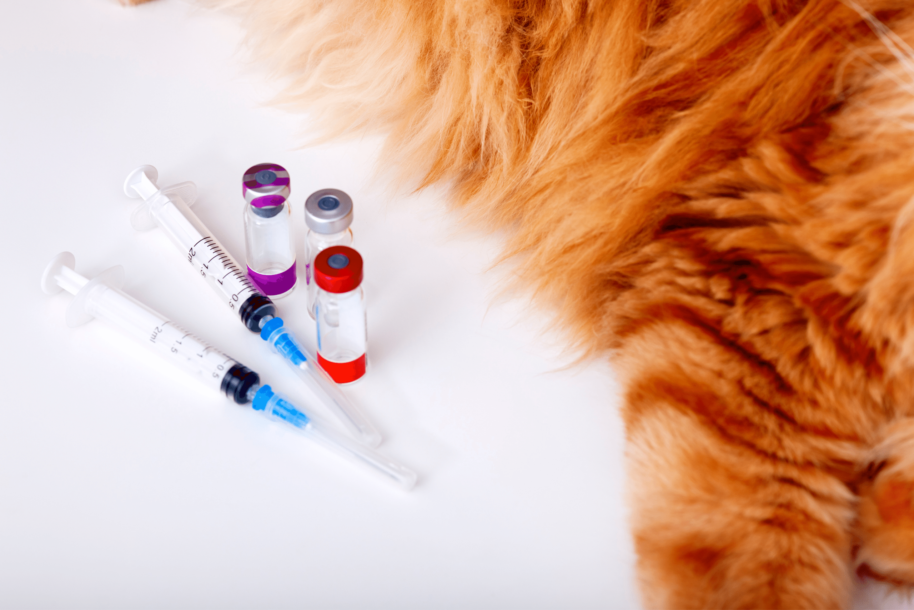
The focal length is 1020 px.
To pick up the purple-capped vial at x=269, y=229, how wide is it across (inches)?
0.6
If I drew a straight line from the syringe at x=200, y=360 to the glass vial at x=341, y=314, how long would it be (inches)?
1.7
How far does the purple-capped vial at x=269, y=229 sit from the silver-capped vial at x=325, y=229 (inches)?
1.6
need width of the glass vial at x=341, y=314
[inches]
0.5
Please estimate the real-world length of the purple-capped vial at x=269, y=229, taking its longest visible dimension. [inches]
1.7
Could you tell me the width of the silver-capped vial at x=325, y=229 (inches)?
0.5
